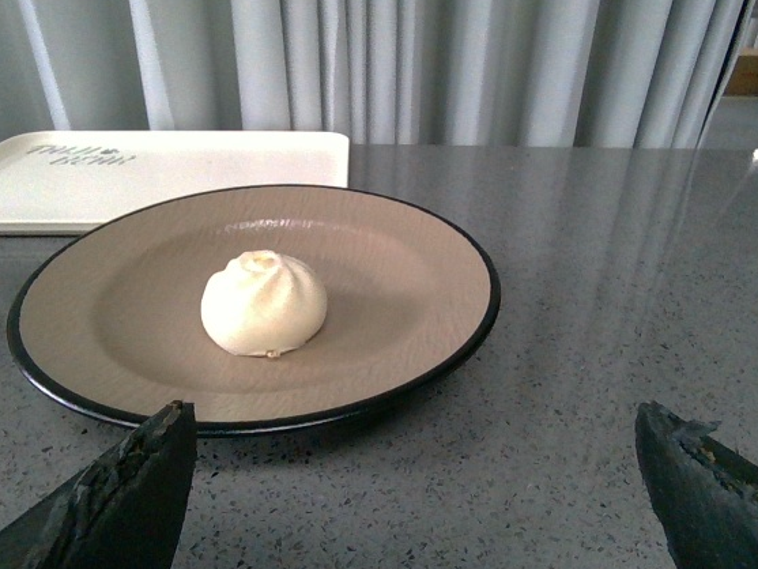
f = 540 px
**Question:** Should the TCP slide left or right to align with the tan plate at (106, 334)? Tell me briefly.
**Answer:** That's left.

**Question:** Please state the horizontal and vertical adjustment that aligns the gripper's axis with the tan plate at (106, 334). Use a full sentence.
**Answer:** It's 12.6 cm to the left and 7.1 cm down in the gripper's frame.

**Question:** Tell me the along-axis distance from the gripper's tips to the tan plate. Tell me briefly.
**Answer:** The tan plate: 13.2 cm.

